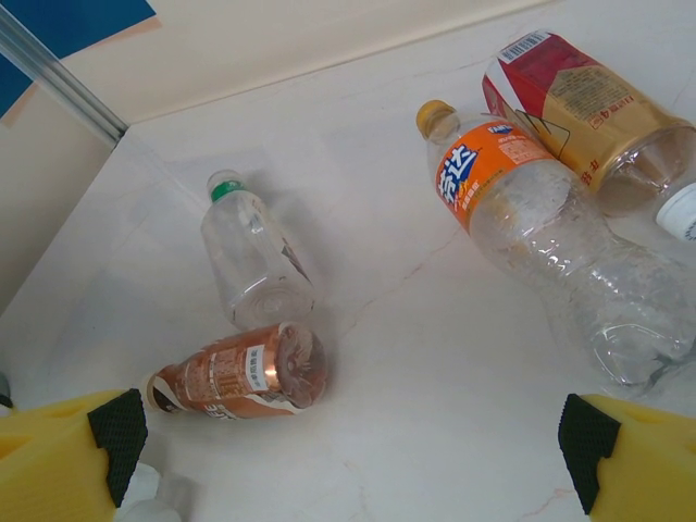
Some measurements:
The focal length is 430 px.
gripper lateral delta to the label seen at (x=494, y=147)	8.7 centimetres to the right
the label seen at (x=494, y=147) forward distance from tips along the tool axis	19.6 centimetres
